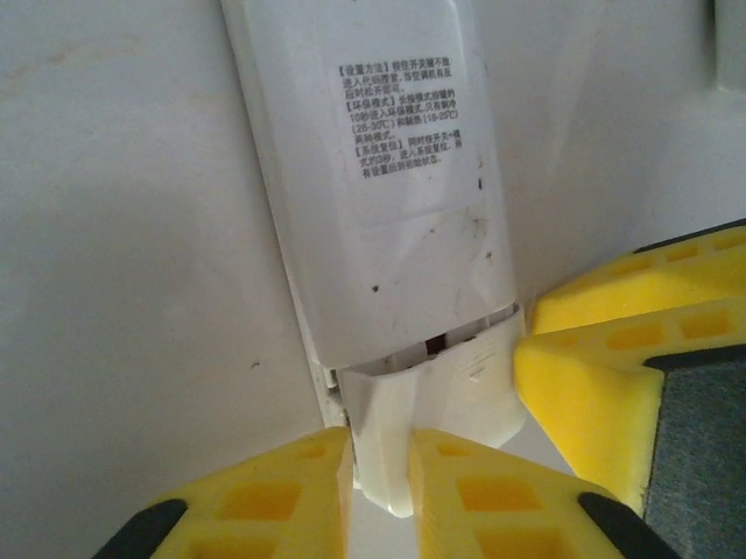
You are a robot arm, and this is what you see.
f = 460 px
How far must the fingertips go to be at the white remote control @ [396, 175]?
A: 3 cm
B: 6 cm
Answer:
B
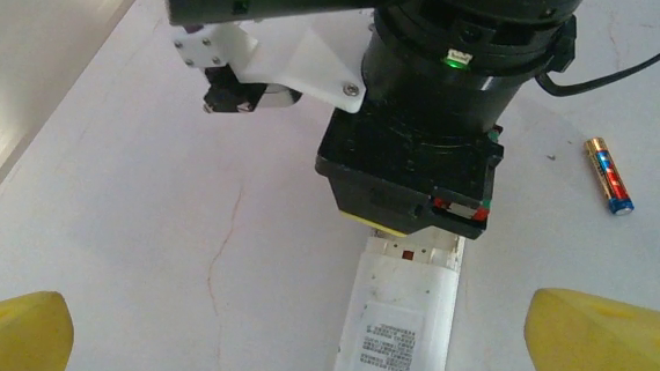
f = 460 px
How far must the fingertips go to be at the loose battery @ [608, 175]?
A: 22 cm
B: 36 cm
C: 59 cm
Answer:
A
